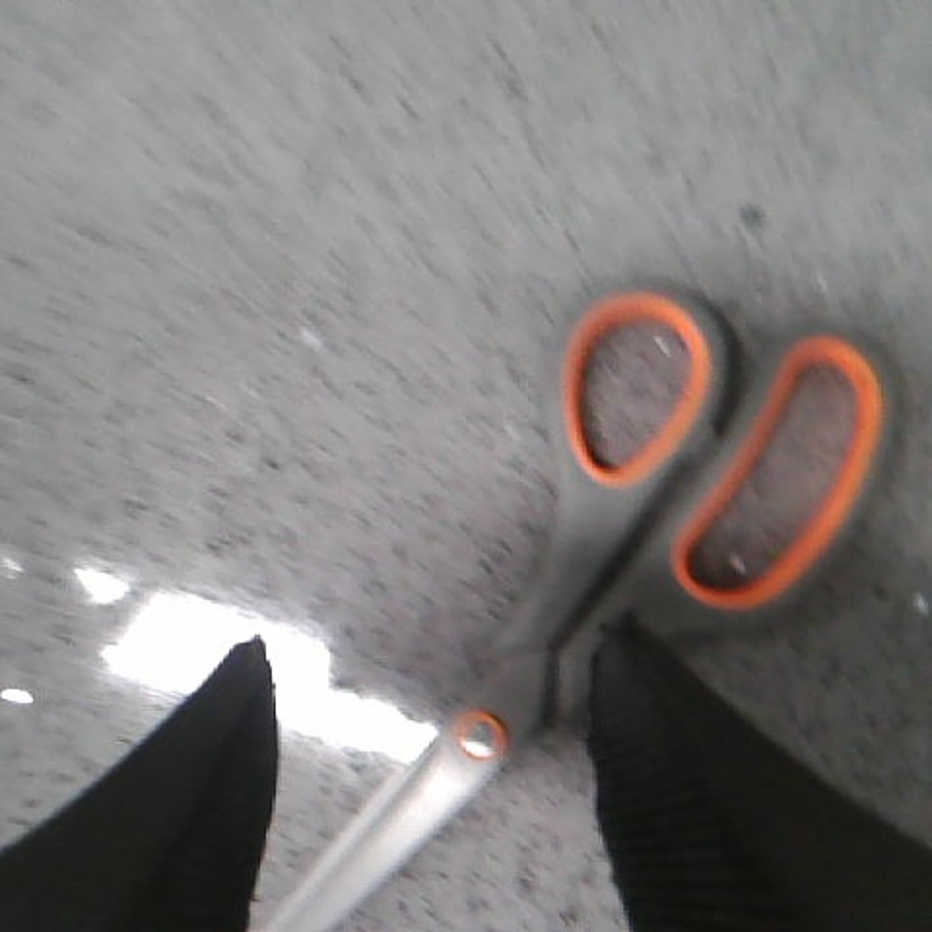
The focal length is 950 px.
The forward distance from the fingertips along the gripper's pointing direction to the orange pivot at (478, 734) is 7cm.
